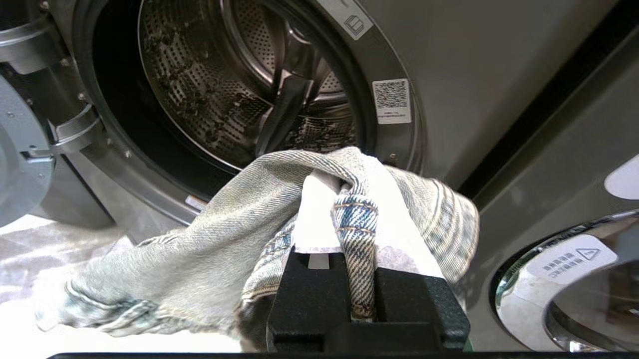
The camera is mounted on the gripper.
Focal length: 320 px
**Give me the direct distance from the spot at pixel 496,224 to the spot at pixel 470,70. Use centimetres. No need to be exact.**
23 centimeters

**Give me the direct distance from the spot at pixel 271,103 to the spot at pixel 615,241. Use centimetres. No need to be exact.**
91 centimeters

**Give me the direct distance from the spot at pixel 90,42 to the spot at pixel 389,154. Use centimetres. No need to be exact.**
44 centimeters

